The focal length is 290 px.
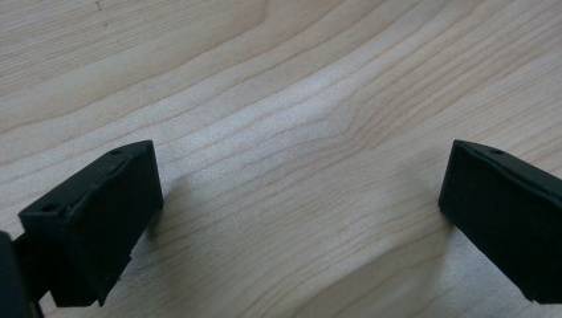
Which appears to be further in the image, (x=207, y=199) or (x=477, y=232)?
(x=207, y=199)

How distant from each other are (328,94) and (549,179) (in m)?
0.072

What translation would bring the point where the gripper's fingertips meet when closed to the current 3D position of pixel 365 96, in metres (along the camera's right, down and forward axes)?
(0.024, -0.027, 0.003)

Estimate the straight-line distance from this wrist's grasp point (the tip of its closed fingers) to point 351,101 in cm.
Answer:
3.1

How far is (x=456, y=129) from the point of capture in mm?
110

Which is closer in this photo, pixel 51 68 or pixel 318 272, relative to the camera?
pixel 318 272

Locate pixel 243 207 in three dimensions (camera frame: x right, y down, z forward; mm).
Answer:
(-13, 16, 98)

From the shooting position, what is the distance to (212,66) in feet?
0.387

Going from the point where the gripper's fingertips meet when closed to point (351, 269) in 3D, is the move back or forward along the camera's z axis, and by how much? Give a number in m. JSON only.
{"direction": "back", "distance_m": 0.021}

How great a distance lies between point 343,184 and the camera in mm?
101

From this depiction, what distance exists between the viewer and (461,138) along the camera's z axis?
10.9 centimetres

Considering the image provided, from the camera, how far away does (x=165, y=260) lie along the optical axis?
0.091 m

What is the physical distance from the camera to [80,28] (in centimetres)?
12.4

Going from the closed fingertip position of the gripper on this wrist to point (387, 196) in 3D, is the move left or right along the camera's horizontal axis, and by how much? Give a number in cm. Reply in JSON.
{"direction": "right", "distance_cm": 2.7}

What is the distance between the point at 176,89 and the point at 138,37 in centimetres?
3.3

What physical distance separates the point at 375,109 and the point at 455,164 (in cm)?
4.0

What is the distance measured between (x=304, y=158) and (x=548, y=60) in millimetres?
116

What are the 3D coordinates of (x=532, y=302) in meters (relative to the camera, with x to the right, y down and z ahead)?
(0.077, 0.044, 0.088)

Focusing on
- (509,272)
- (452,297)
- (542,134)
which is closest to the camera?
(509,272)

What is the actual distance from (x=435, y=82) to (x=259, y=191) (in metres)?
0.085

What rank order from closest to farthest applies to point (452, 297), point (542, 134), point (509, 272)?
1. point (509, 272)
2. point (452, 297)
3. point (542, 134)

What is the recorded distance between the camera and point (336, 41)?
0.124 meters

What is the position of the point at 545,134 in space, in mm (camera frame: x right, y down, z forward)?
(102, -10, 110)

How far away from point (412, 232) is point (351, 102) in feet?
0.172

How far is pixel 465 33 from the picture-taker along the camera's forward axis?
0.128 metres

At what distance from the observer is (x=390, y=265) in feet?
0.300

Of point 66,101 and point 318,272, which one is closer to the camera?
point 318,272
